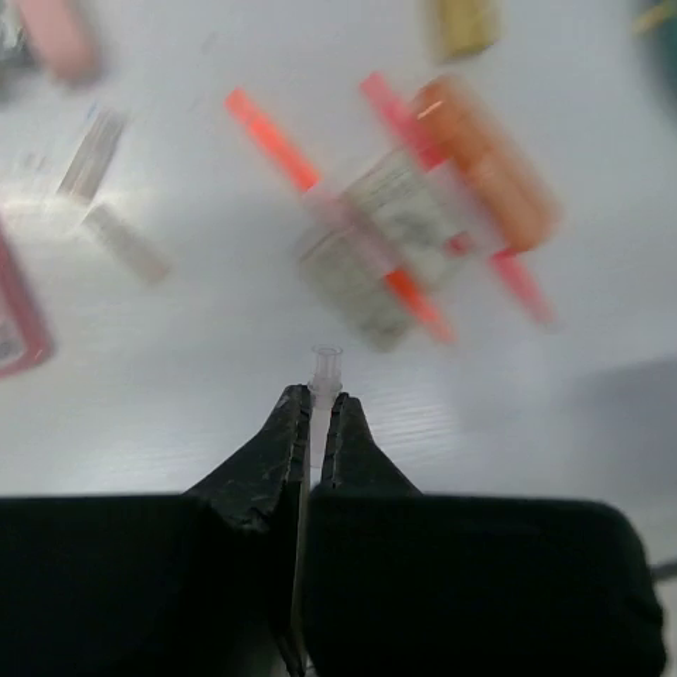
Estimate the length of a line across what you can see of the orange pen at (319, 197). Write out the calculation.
True size ≈ 14.0 cm
Edge pixels: (228, 95), (448, 341)
Apparent size = sqrt((448 - 228)^2 + (341 - 95)^2) = 330 px
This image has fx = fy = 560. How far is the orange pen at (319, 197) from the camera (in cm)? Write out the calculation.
Distance = focal length * true size / apparent size = 560 * 14.0 / 330 = 23.8 cm
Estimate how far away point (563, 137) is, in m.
0.257
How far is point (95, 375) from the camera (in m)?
0.215
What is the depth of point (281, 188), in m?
0.223
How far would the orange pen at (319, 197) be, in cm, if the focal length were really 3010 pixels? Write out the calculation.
Distance = focal length * true size / apparent size = 3010 * 14.0 / 330 = 127.7 cm
